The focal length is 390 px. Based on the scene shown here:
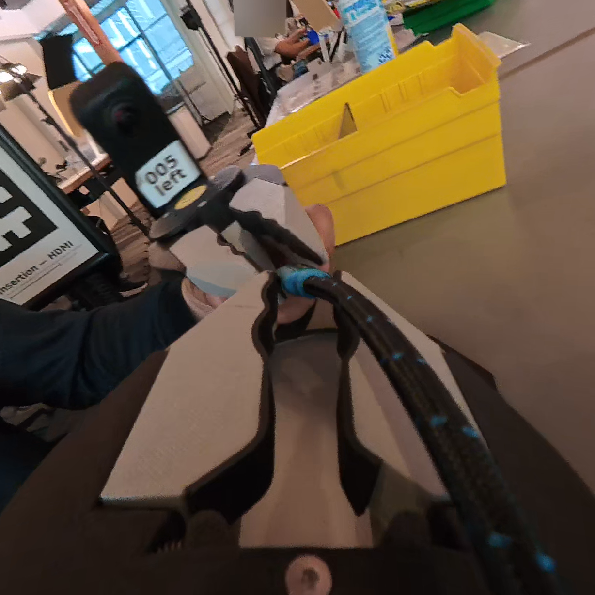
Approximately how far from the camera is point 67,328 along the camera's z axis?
417mm

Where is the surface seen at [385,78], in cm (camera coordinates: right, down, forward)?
(10.9, -26.3, 47.8)

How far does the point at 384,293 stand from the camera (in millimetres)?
318

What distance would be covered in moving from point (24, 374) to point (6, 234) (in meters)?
0.38

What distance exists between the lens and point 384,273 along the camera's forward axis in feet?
1.12

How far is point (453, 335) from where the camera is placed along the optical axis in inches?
9.93

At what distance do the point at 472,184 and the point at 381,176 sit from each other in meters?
0.08

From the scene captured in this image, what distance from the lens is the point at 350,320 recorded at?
0.10m

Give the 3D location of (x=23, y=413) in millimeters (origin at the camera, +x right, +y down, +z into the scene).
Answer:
(-1150, 496, 1672)

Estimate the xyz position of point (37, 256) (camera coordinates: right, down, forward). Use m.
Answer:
(-0.444, -0.069, 0.688)

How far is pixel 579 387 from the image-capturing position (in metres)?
0.19

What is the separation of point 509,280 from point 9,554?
0.28 m

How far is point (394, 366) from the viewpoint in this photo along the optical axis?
7.9 centimetres

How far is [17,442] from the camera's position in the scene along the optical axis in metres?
0.39

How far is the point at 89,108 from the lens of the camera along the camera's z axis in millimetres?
222
